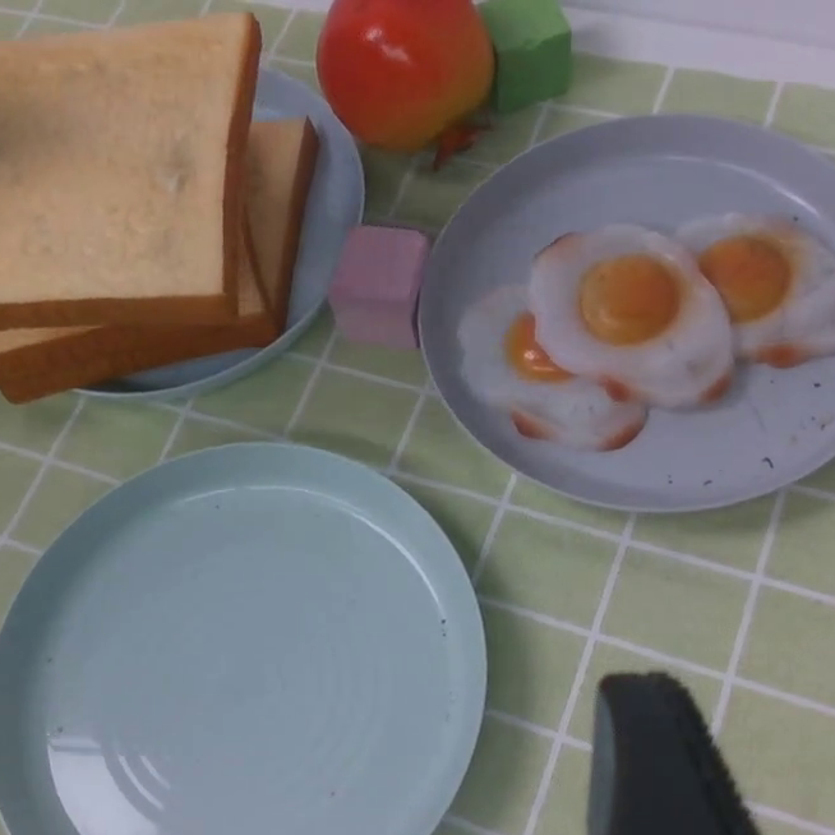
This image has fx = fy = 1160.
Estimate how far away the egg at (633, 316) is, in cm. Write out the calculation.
Real size ≈ 7.3 cm
Opposite edges: (535, 316), (727, 316)
Apparent size = 727 − 535 = 192 px
Depth = focal length × real size ÷ apparent size = 1160 × 7.3 ÷ 192 = 44.1 cm
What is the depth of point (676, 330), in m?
0.451
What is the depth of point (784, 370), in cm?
45.0
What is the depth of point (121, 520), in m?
0.467
